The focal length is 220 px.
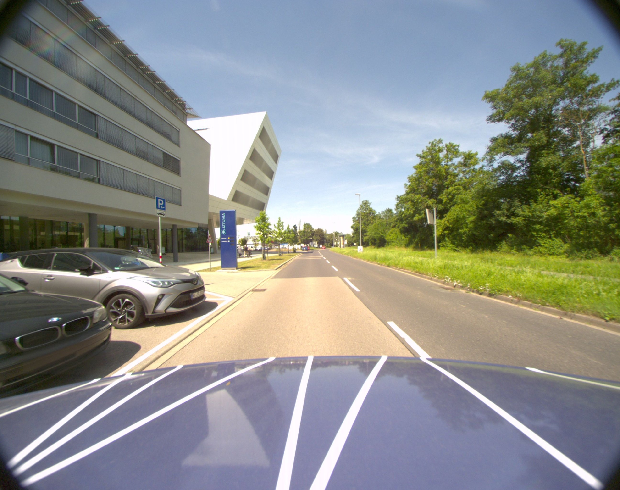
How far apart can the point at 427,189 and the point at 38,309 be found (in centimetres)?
4031

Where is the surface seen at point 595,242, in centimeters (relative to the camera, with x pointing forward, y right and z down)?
(1410, 1839, -33)

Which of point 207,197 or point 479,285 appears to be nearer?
point 479,285

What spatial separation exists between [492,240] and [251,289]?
81.7 feet

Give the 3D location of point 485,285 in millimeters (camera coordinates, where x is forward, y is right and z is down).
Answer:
(6865, 5500, 1181)

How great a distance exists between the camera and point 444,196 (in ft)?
94.4

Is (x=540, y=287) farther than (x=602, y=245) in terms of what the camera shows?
No

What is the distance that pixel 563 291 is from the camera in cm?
527

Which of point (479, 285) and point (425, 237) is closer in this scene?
point (479, 285)

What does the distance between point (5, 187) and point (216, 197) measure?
2443 centimetres

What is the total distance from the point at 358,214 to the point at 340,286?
72.4m

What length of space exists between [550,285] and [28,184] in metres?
23.1

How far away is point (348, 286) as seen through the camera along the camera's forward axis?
8.68 m

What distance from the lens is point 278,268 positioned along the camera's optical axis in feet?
52.0

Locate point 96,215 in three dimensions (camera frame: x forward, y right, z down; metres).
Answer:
(16.28, -16.03, -2.39)

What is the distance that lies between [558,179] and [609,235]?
23.8 feet

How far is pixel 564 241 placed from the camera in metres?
16.6

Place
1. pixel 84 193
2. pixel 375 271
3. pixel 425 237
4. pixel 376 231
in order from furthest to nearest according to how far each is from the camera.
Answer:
pixel 376 231
pixel 425 237
pixel 84 193
pixel 375 271

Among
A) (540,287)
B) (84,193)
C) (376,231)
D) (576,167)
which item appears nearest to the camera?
(540,287)

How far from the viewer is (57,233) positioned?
1223 inches

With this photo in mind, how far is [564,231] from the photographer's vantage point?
16.1 metres

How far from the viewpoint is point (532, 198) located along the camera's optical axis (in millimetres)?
19399

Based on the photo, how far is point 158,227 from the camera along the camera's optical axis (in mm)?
26490
